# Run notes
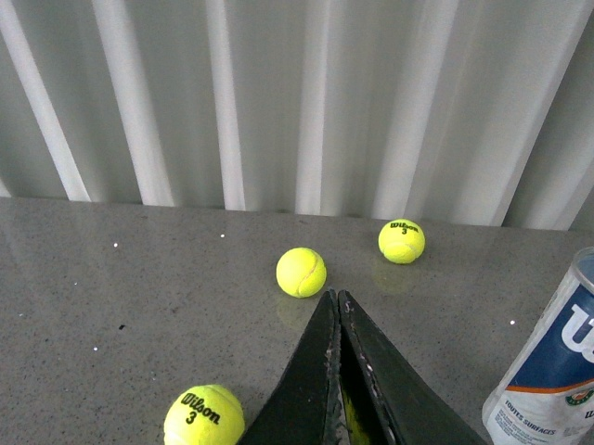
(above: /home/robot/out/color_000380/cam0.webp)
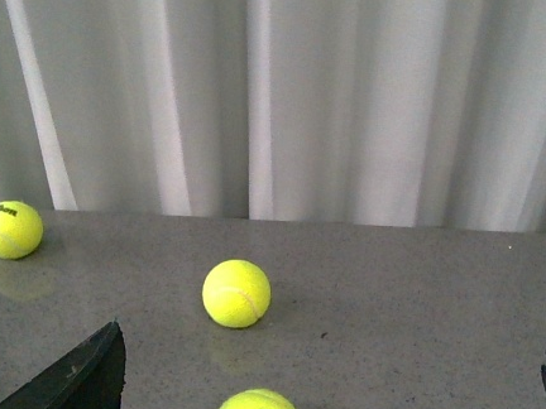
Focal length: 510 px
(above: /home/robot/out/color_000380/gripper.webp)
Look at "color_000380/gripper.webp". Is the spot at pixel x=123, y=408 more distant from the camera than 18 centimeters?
yes
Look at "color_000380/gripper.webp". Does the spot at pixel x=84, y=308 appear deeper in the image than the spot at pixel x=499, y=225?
no
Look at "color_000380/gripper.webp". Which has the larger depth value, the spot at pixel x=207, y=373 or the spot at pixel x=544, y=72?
spot at pixel x=544, y=72
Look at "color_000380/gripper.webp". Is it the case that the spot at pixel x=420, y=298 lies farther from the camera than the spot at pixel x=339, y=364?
yes
